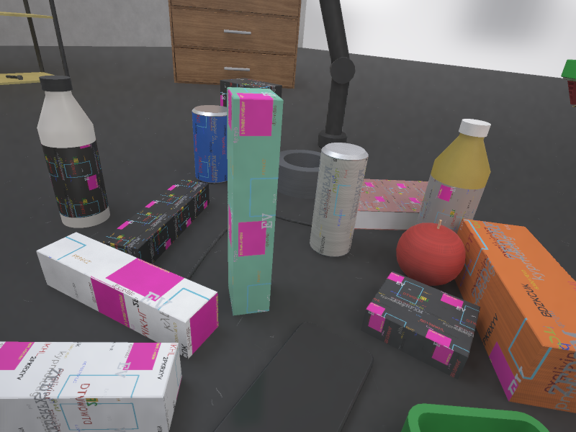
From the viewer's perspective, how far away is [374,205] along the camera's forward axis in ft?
1.666

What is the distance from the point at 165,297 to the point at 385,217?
1.070ft

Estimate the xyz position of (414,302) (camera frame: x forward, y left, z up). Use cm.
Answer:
(33.1, -12.0, -8.2)

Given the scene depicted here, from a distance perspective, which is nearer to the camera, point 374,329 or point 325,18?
point 374,329

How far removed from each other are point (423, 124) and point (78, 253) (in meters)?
1.093

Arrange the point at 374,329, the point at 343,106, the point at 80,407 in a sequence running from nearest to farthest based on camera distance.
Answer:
the point at 80,407 → the point at 374,329 → the point at 343,106

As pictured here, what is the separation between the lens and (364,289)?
387 mm

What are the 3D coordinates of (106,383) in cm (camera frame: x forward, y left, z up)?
(22.4, 11.7, -10.7)

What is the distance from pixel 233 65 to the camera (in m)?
1.510

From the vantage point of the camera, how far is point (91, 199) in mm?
444

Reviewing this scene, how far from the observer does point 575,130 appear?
4.130 ft

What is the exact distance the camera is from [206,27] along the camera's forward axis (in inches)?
55.91

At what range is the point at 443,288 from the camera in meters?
0.400

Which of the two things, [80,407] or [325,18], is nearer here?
[80,407]

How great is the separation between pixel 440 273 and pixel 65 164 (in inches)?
17.43

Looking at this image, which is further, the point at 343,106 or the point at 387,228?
the point at 343,106

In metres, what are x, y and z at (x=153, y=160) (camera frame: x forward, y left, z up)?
(0.683, 0.265, 0.110)

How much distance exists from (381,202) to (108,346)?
1.299 ft

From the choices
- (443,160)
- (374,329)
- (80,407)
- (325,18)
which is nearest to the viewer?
(80,407)

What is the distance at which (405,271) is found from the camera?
392 millimetres

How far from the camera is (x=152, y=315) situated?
288 mm

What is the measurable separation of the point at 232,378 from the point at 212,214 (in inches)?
10.88

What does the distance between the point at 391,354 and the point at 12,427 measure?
0.284m
